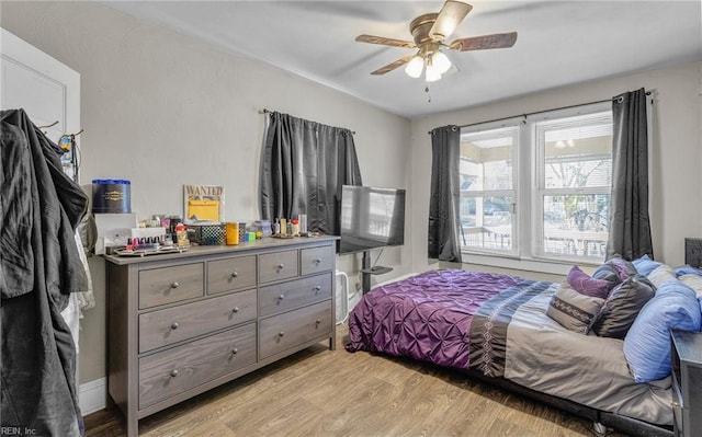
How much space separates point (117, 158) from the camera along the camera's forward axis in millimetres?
2062

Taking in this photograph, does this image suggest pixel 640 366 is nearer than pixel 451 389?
Yes

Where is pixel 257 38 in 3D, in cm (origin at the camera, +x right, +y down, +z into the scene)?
(-70, -134, 242)

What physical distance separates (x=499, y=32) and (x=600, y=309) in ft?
6.40

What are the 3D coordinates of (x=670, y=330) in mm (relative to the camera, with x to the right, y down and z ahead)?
(1498, 524, 1523)

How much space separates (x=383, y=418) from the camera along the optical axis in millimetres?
1896

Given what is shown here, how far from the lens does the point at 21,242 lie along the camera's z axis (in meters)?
1.14

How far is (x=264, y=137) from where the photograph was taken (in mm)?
2879

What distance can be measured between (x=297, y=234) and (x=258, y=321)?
81 centimetres

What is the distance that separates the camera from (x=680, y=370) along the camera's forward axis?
128 cm

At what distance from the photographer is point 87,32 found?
1950mm

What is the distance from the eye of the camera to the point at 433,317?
2344 mm

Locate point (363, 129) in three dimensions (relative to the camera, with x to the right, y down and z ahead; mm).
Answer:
(152, -1073, 3928)

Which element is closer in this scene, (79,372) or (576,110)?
(79,372)

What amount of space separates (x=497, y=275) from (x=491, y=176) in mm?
1300

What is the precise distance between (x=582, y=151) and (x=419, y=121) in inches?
78.4

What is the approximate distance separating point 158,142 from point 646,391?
3.20m

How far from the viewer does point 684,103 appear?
2867mm

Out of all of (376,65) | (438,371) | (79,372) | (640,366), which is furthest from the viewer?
(376,65)

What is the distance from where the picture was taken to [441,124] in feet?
14.3

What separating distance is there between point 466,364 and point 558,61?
2.64 m

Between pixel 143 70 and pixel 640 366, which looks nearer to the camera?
pixel 640 366

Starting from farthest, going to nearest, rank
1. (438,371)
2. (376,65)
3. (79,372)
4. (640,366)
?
(376,65) > (438,371) > (79,372) > (640,366)
